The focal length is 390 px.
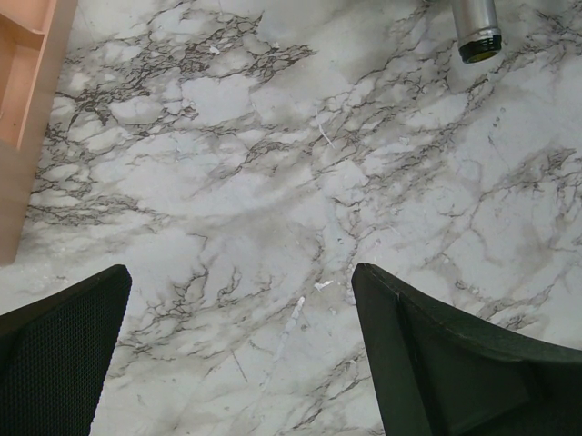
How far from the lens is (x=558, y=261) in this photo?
43.6 cm

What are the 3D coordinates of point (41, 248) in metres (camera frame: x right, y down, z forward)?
(-0.190, 0.023, 0.284)

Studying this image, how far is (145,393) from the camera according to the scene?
0.999 feet

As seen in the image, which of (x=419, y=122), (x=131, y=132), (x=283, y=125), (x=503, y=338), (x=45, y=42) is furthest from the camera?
(x=419, y=122)

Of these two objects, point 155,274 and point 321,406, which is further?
point 321,406

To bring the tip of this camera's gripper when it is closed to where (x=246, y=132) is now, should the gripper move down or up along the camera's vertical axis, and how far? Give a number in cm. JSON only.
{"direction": "up", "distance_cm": 9.4}

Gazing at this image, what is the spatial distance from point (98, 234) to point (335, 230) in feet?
0.654

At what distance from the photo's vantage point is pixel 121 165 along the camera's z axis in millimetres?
304

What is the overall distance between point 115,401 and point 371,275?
10.41 inches

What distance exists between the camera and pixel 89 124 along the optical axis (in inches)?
11.71

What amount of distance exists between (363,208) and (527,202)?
18.8 cm

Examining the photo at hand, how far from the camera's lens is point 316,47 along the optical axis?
0.358 metres

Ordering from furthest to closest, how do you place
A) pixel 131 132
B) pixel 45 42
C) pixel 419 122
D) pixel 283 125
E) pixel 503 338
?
pixel 419 122 > pixel 283 125 > pixel 131 132 > pixel 45 42 > pixel 503 338

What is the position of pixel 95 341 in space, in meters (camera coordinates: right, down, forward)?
(-0.058, 0.037, 0.112)

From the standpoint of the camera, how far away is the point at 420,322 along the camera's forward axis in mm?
95

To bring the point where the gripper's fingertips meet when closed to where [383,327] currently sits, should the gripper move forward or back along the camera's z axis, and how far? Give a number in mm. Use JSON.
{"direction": "back", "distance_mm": 27}

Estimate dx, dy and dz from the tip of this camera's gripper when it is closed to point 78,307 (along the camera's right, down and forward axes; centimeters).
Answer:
(-3.8, 0.4, -4.7)

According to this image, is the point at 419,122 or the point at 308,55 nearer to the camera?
the point at 308,55

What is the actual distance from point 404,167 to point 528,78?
17.9 centimetres

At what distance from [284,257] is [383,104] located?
172mm

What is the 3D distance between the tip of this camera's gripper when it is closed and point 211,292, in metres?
0.186

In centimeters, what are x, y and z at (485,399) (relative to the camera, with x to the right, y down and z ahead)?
(3.3, 3.1, 7.0)

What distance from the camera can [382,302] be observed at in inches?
4.75

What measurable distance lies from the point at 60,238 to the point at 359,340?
26.8 centimetres

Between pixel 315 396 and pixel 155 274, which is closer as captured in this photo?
pixel 155 274

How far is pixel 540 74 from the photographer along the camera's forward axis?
43.5cm

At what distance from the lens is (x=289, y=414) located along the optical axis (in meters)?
0.341
